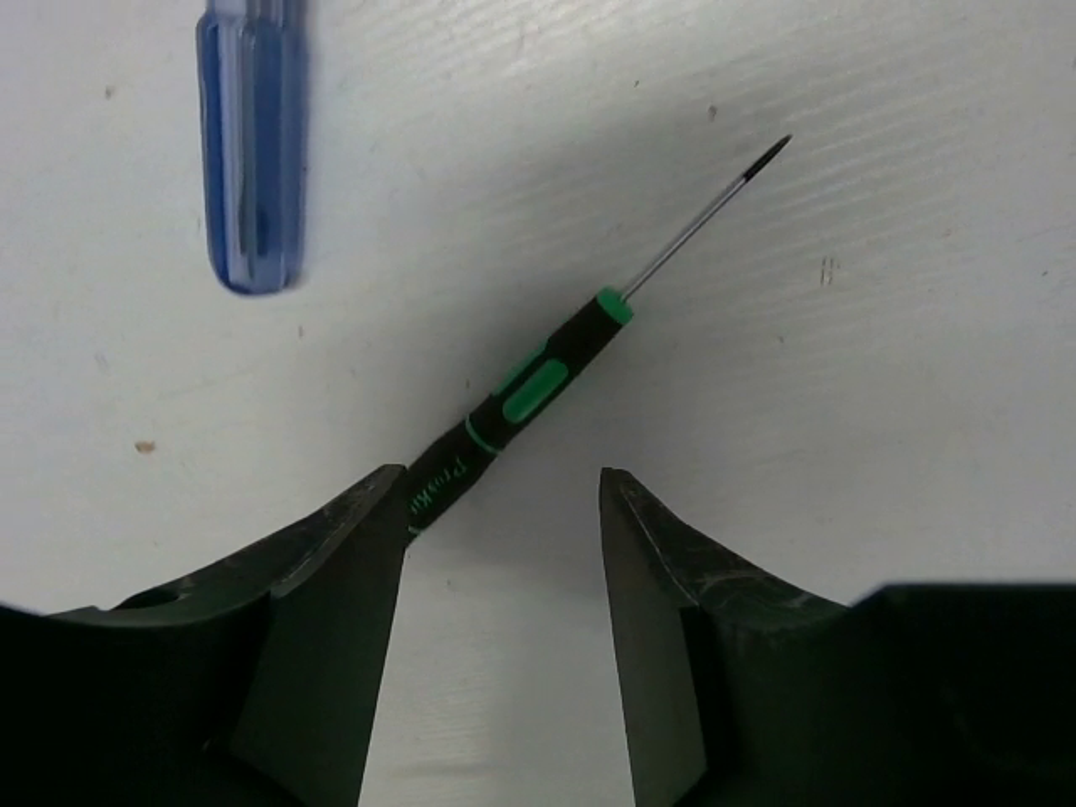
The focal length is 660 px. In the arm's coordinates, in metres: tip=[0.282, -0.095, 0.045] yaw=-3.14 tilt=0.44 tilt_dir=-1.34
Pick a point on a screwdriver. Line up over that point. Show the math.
Screwdriver: pixel (454, 463)
Spot straight below the gripper: (514, 437)
Offset right in the image ≈ -0.016 m
Offset up in the image ≈ -0.008 m
Image right, in the arm's axes = (cos(yaw), sin(yaw)) = (cos(-3.14), sin(-3.14)) = (-1.000, -0.002)
Image up, in the arm's axes = (-sin(yaw), cos(yaw)) = (0.002, -1.000)
Move = offset right * image right + offset up * image up = -0.016 * (-1.000, -0.002) + (-0.008) * (0.002, -1.000) = (0.016, 0.008) m
Goal = tip + move = (0.282, -0.095) + (0.016, 0.008) = (0.298, -0.087) m
Length of the move = sqrt(0.016^2 + 0.008^2) = 0.018 m
Lined up to begin with (within 0.02 m)? 0.018 < 0.02, so yes
